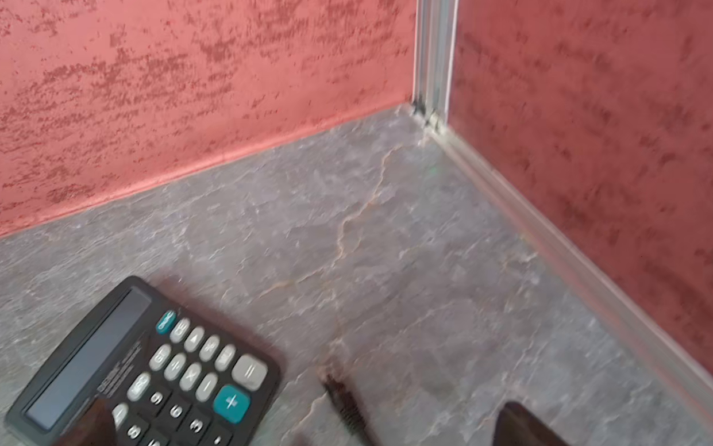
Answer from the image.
1. In this image, which is closer: the spot at <69, 247> or the spot at <624, 148>? Reply in plain English.
Should be the spot at <624, 148>.
2. Please report the distance between the lens and the spot at <396, 338>. Reply in plain English.
Its depth is about 29.5 centimeters.
3. How far away does the spot at <404, 392> sit from the point where this was shot? Reply in plain English.
Looks like 27.1 centimeters.
4. From where this photo was taken, how far away is the spot at <613, 199>? Reply in plain English.
I'd estimate 34.3 centimeters.
